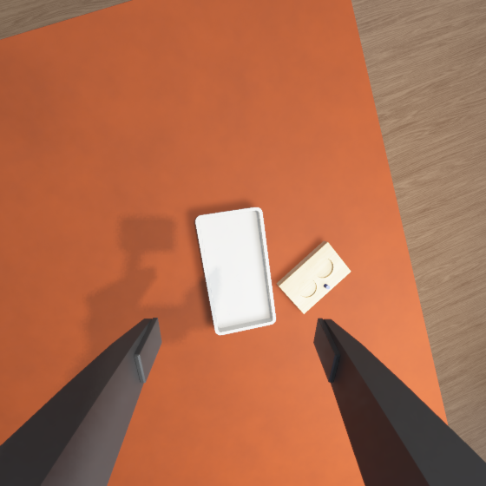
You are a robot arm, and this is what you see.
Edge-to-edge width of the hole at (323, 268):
0.03m
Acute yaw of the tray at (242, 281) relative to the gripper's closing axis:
81°
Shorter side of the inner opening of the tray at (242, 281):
0.08m
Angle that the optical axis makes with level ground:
78°
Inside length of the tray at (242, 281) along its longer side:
0.16m
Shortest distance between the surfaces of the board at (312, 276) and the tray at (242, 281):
0.01m
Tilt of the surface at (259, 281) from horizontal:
0°
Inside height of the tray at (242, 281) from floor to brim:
0.01m
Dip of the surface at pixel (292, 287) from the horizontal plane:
0°
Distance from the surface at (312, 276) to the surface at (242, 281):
0.10m
